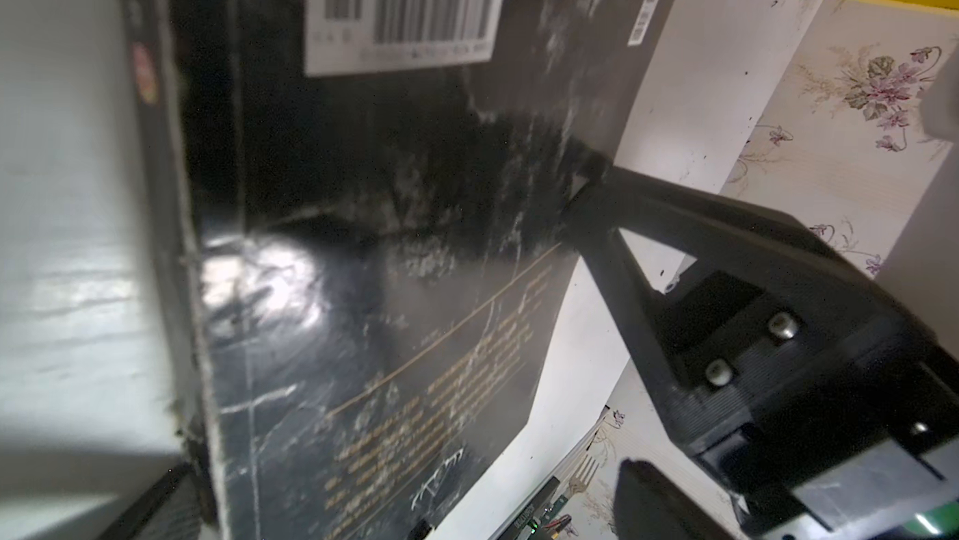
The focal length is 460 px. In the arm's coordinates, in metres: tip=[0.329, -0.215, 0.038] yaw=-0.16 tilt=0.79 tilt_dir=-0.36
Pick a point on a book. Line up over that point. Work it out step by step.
Book: at (387, 246)
Going straight down, the gripper lands at: (343, 422)
Offset right in the picture ≈ 0.014 m
Offset up in the picture ≈ 0.042 m
Picture right, in the arm's axes = (cos(yaw), sin(yaw)) = (cos(-0.16), sin(-0.16)) = (0.987, -0.159)
Picture up, in the arm's axes = (-sin(yaw), cos(yaw)) = (0.159, 0.987)
Move = offset right × picture right + offset up × picture up = 0.014 × (0.987, -0.159) + 0.042 × (0.159, 0.987) = (0.020, 0.039) m
Goal = tip + move = (0.329, -0.215) + (0.020, 0.039) = (0.349, -0.176) m
Distance to move = √(0.020² + 0.039²) = 0.044 m
Lined up already (within 0.02 m)? 0.044 ≥ 0.02, so no
